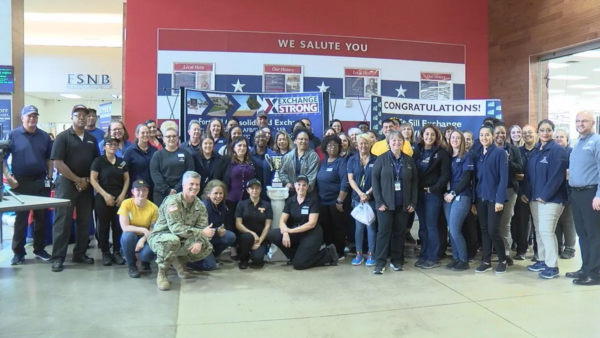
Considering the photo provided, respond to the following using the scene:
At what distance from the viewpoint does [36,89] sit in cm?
1455

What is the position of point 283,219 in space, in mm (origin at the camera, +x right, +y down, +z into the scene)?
(-185, 568, 4945)

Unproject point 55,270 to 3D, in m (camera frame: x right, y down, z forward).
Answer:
(-2.56, 1.06, 4.55)

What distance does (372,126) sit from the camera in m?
6.25

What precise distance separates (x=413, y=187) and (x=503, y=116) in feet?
17.7

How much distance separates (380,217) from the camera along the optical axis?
464cm

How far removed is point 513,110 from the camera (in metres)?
8.73

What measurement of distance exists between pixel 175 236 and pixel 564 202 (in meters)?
3.95

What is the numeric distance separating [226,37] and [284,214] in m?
4.51

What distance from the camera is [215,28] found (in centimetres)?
809

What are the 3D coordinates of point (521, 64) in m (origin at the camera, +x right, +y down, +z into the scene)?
(4.37, -2.06, 8.59)

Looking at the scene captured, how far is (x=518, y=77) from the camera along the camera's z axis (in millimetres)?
8648

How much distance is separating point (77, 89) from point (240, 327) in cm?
1362

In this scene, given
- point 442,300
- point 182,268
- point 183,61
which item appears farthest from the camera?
point 183,61

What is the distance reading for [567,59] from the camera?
27.1 feet

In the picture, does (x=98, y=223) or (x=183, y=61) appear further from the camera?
(x=183, y=61)

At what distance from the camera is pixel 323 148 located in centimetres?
530

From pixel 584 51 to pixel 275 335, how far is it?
754 centimetres

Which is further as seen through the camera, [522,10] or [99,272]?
[522,10]

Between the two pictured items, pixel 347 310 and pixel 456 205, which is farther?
pixel 456 205

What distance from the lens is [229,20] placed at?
816 centimetres

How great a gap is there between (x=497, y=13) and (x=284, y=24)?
454cm

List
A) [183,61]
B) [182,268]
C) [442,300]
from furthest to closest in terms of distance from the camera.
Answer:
[183,61]
[182,268]
[442,300]
